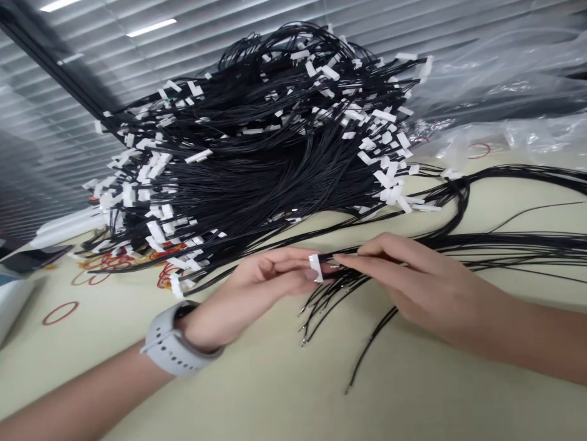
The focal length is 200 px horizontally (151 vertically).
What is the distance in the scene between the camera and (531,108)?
0.321 meters

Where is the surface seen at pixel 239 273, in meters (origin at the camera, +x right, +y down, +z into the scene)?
(-0.046, 0.061, 0.174)

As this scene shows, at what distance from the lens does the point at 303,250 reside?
190 millimetres

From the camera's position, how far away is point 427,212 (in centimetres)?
24.9

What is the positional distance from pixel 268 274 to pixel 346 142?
253 mm

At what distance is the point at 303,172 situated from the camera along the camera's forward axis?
0.278m

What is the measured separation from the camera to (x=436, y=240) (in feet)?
0.675

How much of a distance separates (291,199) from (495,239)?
9.26 inches

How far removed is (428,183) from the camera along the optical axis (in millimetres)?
298

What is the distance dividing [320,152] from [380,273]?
0.754ft

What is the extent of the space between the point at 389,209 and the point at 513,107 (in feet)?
1.121

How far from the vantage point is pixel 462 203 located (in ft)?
0.812

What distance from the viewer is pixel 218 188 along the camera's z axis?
10.09 inches

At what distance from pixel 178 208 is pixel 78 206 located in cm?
58.5

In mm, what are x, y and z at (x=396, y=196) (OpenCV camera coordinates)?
(129, -41, 241)

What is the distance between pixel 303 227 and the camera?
281 millimetres

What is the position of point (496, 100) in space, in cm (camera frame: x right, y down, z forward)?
(36.4, -28.4, 33.4)
